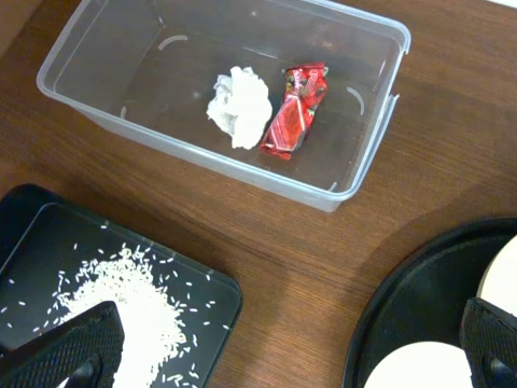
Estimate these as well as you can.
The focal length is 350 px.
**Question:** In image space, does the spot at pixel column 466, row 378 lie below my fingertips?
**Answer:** Yes.

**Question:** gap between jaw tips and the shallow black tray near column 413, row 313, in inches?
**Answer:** Measured at the fingertips, my distance to the shallow black tray near column 413, row 313 is 11.3 in.

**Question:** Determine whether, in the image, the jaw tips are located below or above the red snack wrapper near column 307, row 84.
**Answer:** The jaw tips appear below the red snack wrapper near column 307, row 84 in the image.

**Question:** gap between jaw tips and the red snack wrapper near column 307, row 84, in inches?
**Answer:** Measured at the fingertips, my distance to the red snack wrapper near column 307, row 84 is 13.2 in.

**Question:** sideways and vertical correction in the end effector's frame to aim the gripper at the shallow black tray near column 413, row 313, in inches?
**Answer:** To line the gripper up with the shallow black tray near column 413, row 313 in its own frame, it should move 4.6 in to the right and 7.2 in down.

